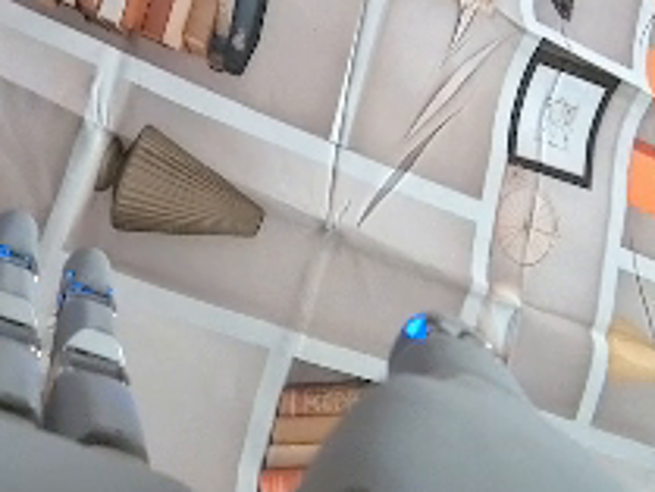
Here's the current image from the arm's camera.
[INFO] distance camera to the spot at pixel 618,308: 74.0 cm
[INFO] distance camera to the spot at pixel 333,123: 59.9 cm
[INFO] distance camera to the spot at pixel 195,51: 53.7 cm
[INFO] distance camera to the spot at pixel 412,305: 62.5 cm
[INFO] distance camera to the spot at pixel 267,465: 55.5 cm
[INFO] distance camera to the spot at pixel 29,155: 46.1 cm
